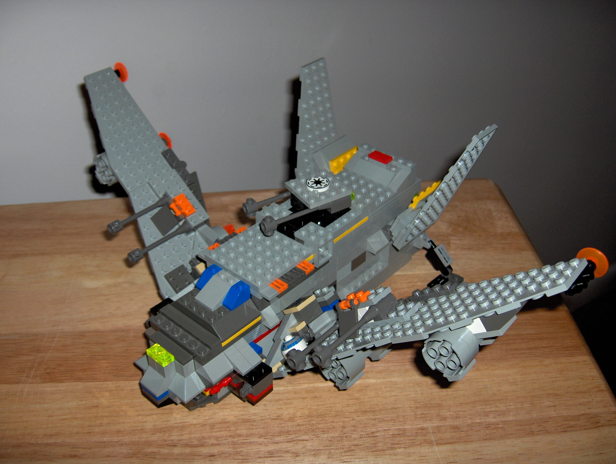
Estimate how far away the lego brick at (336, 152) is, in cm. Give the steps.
Edge pixels: (320, 168), (356, 145)
True size ≈ 3.3 cm
Size in the image = √((356 − 320)² + (168 − 145)²) = 43 px
Focal length ≈ 690 px
Distance = focal length × true size / size in the image = 690 × 3.3 / 43 = 53.0 cm
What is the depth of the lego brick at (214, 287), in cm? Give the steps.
Edge pixels: (228, 272), (205, 305)
True size ≈ 2.4 cm
Size in the image = √((228 − 205)² + (305 − 272)²) = 40 px
Distance = focal length × true size / size in the image = 690 × 2.4 / 40 = 41.4 cm
